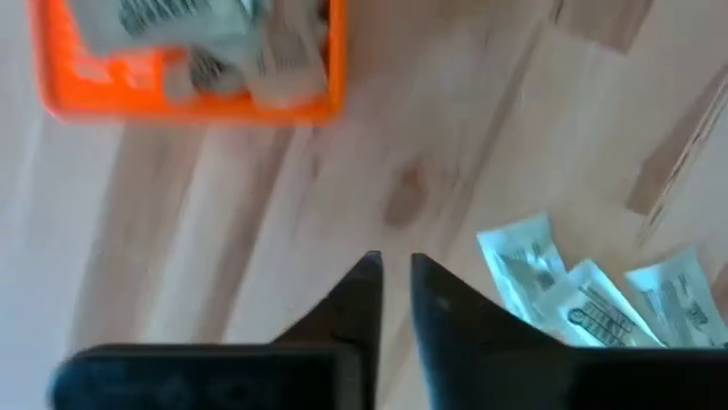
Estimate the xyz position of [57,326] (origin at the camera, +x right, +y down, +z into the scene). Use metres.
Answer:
(-0.185, 0.070, 0.218)

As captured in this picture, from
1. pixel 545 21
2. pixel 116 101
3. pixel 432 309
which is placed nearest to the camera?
pixel 432 309

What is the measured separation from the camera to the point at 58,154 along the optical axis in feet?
0.659

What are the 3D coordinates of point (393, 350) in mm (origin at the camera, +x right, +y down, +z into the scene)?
(14, 77, 201)

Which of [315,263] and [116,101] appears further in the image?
[315,263]

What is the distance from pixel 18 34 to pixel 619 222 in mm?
323

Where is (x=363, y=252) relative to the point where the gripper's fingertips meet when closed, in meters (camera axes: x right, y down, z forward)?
(-0.012, 0.004, 0.085)

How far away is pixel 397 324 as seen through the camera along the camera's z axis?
199mm

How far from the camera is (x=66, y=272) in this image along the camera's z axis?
212 millimetres

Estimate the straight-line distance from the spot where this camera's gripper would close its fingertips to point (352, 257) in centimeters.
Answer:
8.8

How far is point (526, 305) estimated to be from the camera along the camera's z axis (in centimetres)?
18.8

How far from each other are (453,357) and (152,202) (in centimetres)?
19.0

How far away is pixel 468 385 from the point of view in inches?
2.44

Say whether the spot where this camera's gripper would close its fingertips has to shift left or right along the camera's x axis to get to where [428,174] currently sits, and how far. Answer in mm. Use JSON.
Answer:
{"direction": "right", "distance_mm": 21}

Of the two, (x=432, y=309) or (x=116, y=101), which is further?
(x=116, y=101)

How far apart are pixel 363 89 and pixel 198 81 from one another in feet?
0.246

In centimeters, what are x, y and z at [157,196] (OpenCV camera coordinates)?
(-11.4, -0.7, 20.0)

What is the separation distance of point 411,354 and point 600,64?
0.566ft

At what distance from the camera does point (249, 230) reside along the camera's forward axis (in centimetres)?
19.8

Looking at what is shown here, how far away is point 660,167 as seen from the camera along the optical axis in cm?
17.5

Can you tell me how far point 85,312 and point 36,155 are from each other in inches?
3.67

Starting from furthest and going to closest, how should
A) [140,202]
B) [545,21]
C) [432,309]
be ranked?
[140,202], [545,21], [432,309]

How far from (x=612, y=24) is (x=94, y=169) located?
10.71 inches

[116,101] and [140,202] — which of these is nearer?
[116,101]

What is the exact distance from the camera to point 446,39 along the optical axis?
0.175m

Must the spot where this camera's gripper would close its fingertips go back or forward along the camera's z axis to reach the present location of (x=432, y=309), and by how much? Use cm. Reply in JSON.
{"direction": "back", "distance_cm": 3.0}

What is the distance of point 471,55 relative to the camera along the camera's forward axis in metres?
0.175
